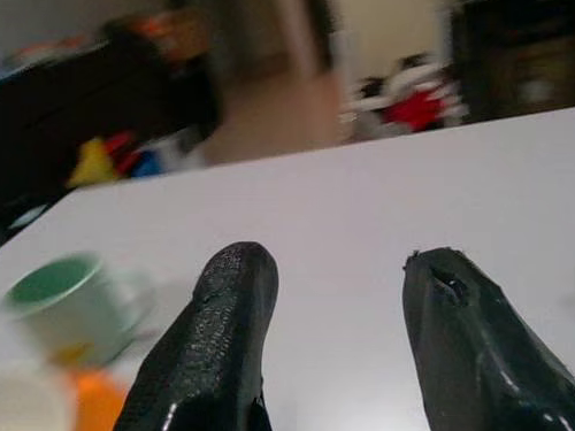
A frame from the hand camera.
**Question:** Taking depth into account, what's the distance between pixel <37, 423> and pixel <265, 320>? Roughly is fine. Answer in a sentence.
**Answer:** I'd say 28 cm.

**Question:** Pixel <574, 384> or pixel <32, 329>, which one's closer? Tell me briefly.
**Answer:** Pixel <574, 384>, by the look of it.

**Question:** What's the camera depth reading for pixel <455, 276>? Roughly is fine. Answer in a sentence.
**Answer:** Its depth is about 8 cm.

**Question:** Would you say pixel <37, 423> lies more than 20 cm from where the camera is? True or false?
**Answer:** true

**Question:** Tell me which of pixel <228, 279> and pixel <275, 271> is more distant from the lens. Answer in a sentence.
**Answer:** Pixel <275, 271> is further.

